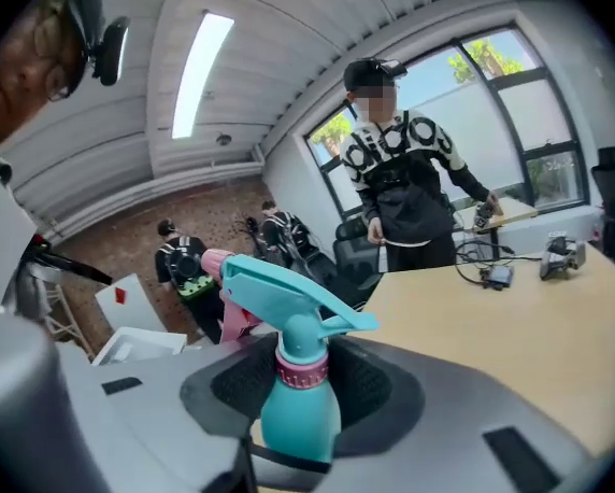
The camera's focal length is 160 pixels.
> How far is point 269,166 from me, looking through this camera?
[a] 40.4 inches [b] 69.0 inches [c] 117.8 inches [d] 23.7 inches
c
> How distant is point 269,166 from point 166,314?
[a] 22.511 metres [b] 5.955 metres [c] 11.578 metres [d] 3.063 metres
d
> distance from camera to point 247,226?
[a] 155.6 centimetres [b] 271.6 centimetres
b
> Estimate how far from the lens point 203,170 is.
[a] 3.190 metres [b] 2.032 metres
b
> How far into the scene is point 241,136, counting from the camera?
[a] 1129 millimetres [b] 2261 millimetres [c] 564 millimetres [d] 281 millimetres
b
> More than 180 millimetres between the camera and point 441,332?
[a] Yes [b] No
a
